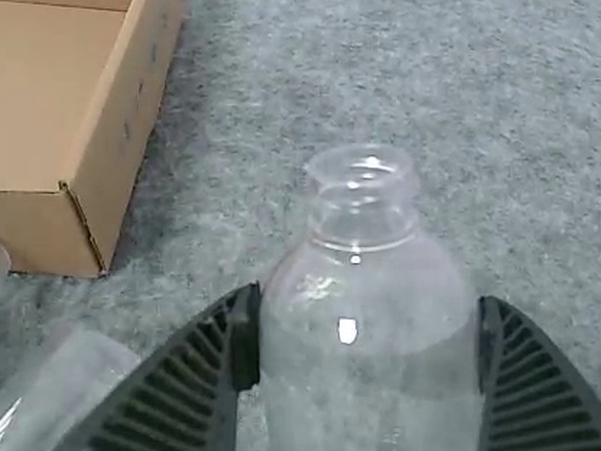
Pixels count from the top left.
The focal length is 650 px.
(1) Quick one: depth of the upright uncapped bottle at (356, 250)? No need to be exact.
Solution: The depth is 5 inches.
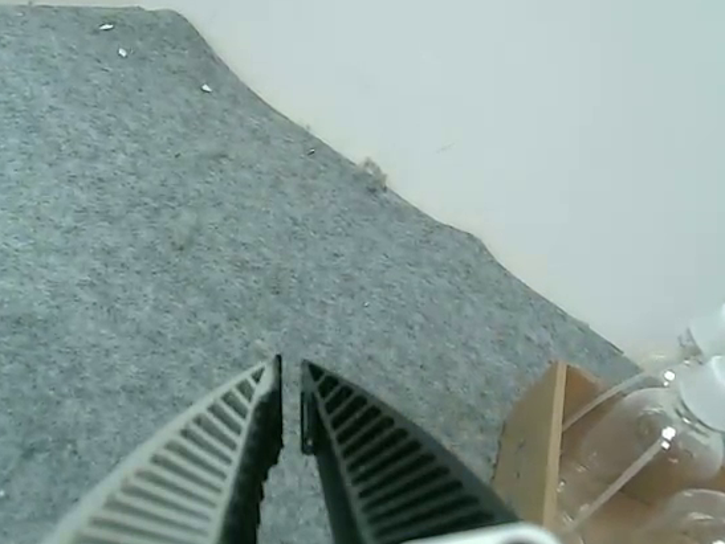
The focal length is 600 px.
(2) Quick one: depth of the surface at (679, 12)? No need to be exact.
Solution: The depth is 15 inches.
